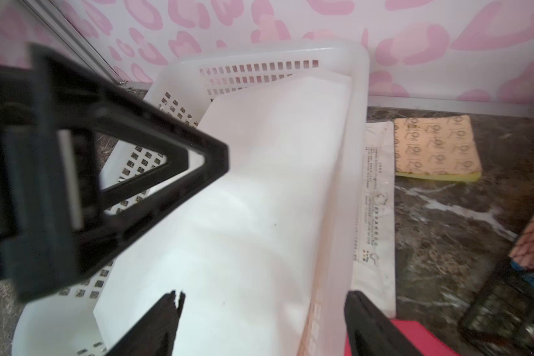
**Work out how far the gripper fingertips are from the raincoat located at column 376, row 214. I need it in inches.**
7.6

